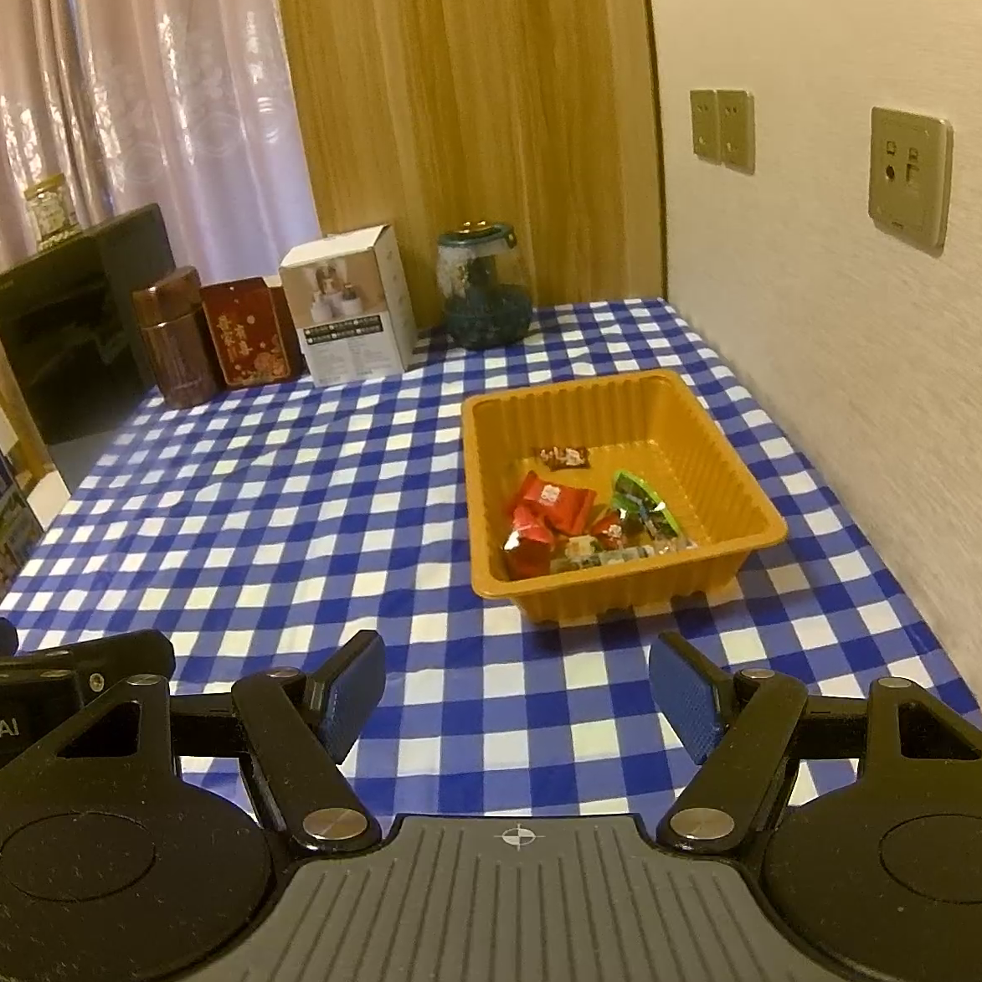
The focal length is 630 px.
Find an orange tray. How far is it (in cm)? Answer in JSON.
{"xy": [687, 576], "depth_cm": 42.1}
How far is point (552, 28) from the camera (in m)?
0.69
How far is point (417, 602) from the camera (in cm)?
48.2
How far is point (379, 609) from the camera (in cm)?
48.0
